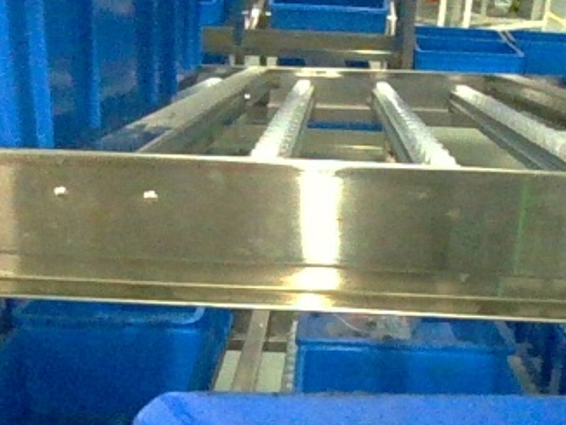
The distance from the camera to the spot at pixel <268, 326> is 56.2in.
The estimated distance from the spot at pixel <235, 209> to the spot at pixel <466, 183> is 5.8in.
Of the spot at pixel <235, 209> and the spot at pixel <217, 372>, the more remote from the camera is the spot at pixel <217, 372>.
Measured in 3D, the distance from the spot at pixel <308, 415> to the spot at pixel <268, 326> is 53.9in.
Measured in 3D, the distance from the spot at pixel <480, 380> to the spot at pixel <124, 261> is 29.6in.
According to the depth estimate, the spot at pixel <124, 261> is 18.5in from the camera.
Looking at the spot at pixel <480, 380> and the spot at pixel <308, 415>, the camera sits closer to the spot at pixel <308, 415>.
